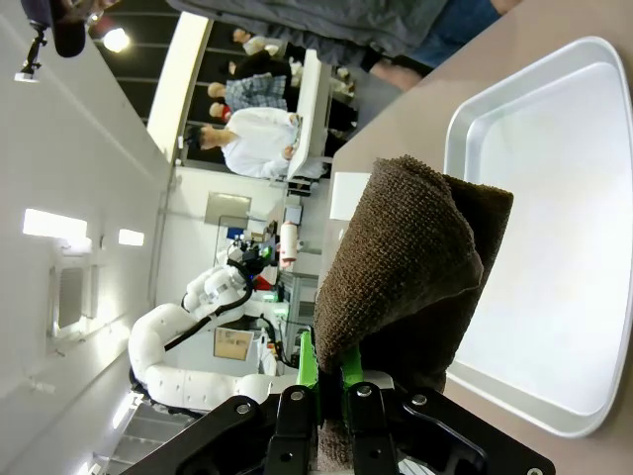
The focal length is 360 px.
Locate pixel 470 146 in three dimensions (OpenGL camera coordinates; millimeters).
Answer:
(211, 134, -454)

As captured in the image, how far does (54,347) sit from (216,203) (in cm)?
380.5

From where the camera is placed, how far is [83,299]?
9.399ft

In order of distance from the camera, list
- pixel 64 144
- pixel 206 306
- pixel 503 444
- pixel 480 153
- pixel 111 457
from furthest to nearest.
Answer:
pixel 111 457 > pixel 64 144 > pixel 206 306 > pixel 480 153 > pixel 503 444

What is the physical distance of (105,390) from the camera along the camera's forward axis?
327.6 cm

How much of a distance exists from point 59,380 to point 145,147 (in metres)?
3.185

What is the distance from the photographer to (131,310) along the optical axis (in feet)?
14.051

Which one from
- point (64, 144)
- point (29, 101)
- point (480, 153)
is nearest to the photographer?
point (480, 153)

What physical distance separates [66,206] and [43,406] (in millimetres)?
1626

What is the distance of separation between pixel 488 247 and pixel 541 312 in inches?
9.41

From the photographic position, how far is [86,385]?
9.285 ft

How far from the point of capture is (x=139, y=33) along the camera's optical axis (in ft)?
16.474

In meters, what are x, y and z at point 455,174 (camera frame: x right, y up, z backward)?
(0.191, 0.096, -0.466)

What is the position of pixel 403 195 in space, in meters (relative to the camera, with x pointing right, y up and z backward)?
(0.027, 0.015, -0.110)

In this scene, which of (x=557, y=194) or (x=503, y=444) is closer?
(x=503, y=444)

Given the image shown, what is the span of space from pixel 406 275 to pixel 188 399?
94.9cm

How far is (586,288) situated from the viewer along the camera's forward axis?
253 millimetres

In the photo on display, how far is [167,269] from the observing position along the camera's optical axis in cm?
549.9

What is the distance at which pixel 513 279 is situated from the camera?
0.352 metres

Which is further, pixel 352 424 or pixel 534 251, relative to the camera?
pixel 534 251

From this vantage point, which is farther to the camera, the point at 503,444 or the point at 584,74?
the point at 584,74

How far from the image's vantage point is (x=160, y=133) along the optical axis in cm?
521.7

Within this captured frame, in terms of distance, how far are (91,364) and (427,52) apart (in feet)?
12.420
